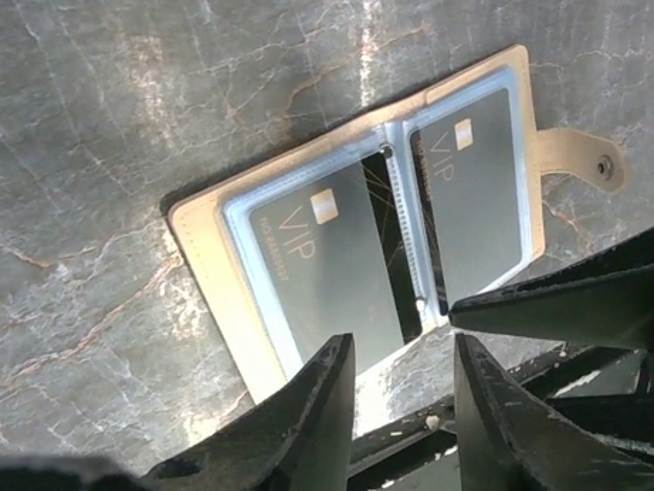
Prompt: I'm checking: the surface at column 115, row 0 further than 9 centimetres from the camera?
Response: Yes

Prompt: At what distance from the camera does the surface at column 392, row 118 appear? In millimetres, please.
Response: Roughly 225 millimetres

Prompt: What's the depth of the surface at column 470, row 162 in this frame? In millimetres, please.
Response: Roughly 243 millimetres

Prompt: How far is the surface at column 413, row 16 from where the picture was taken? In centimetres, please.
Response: Roughly 21.9 centimetres

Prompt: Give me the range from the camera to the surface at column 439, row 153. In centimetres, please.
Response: Roughly 23.3 centimetres

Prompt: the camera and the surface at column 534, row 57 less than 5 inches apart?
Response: No

